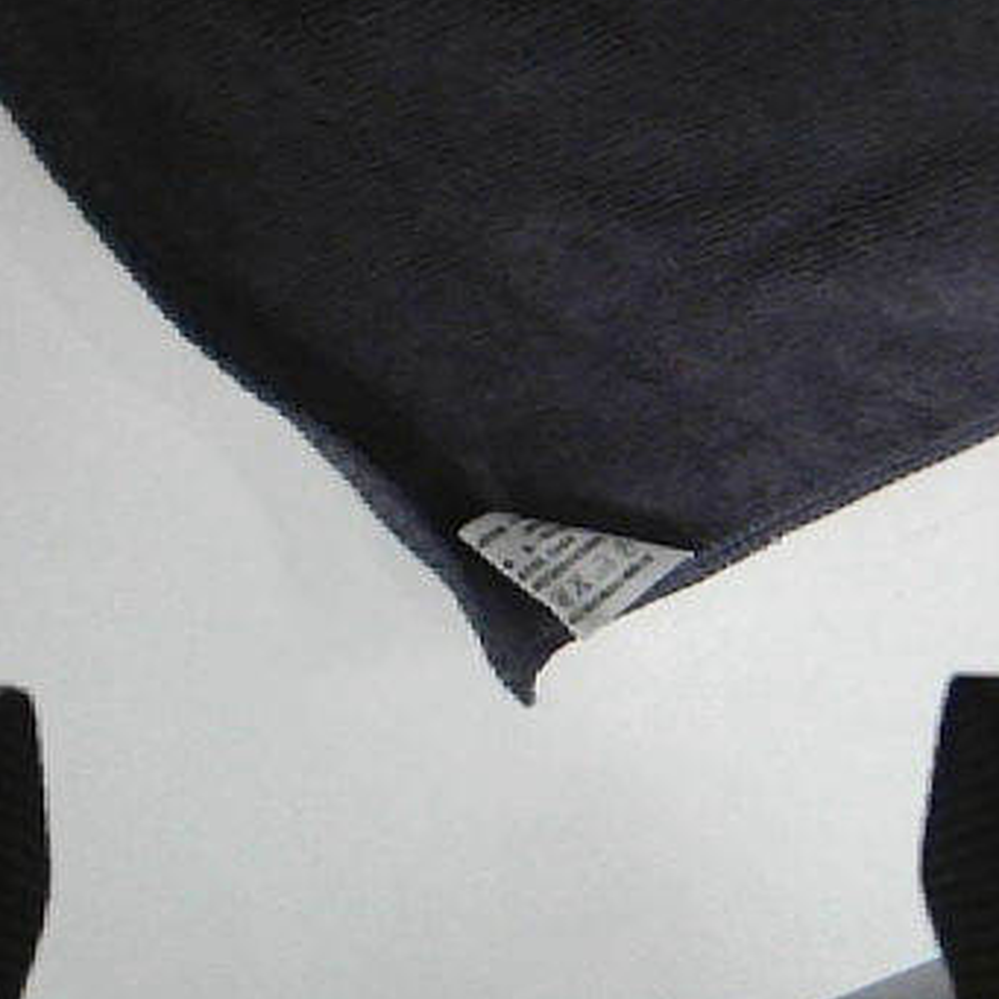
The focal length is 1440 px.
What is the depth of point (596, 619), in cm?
23.3
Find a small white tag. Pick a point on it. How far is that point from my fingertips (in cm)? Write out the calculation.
Where the fingertips would meet: at (482, 783), depth ~ 12.1 cm
Small white tag: at (584, 572), depth ~ 22.9 cm
Ahead = object depth - fingertip depth = 22.9 - 12.1 = 10.8 cm
Right of the fingertips ~ 1.6 cm
Down from the fingertips ~ -0.5 cm
Straight-line distance = sqrt(ahead**2 + right**2 + down**2) = sqrt(10.8**2 + 1.6**2 + (-0.5)**2) = 10.9 cm
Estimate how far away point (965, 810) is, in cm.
11.3
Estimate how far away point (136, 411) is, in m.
0.228
